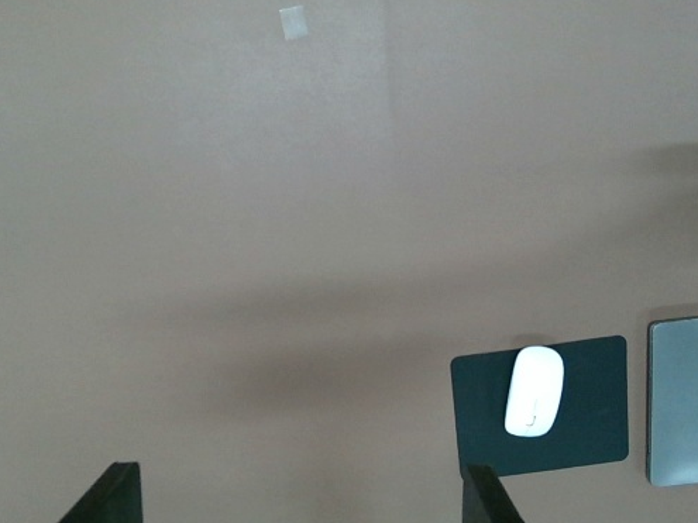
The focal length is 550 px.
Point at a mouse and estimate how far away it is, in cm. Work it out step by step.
Pixel: (537, 375)
Endpoints: (527, 436), (543, 346)
Span in the image = √((543 - 527)² + (436 - 346)²) = 91 px
Actual span ≈ 11.0 cm
Depth = focal length × actual span / span in the image = 550 × 11.0 / 91 = 66.5 cm
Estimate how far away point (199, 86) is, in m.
0.57
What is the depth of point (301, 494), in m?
0.67
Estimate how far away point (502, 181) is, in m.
0.59
